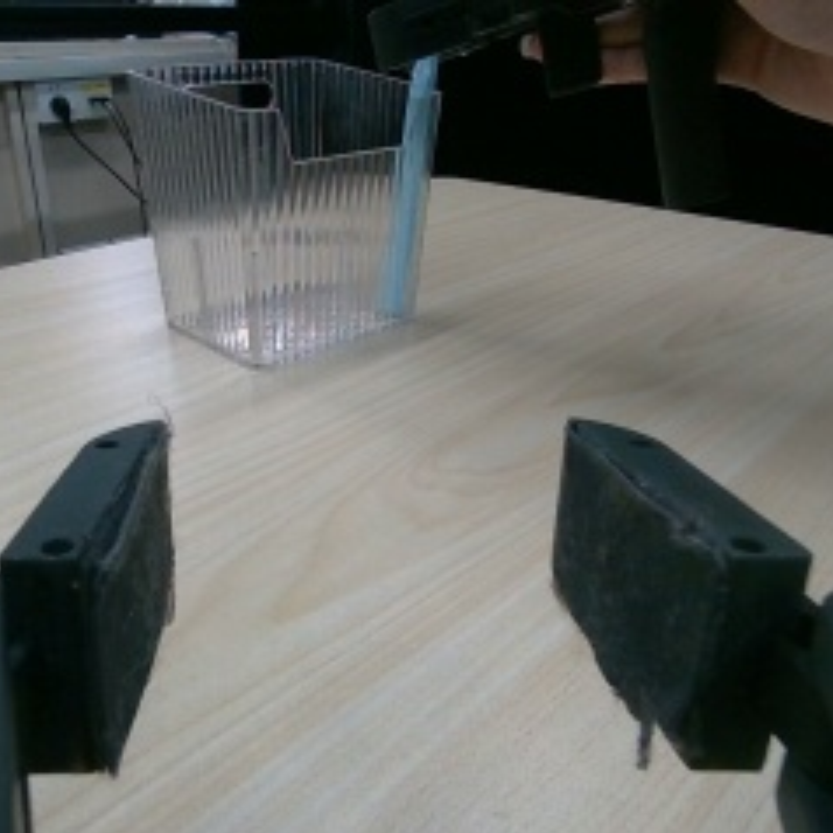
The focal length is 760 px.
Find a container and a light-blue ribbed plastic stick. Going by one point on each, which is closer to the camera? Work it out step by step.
Container: pixel (281, 183), depth ~ 28.9 cm
Light-blue ribbed plastic stick: pixel (414, 155), depth ~ 32.4 cm
Compare the depths: 28.9 < 32.4
Closer: container
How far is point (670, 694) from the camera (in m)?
0.075
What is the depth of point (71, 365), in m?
0.331
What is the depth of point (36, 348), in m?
0.350
